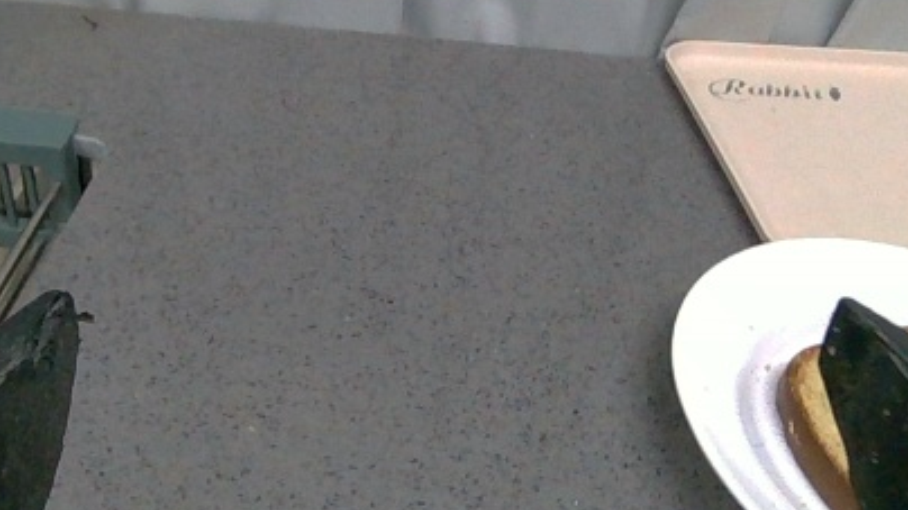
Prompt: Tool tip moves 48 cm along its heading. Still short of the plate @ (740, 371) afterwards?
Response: no

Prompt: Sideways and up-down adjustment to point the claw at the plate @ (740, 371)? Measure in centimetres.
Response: right 16.3 / down 21.4

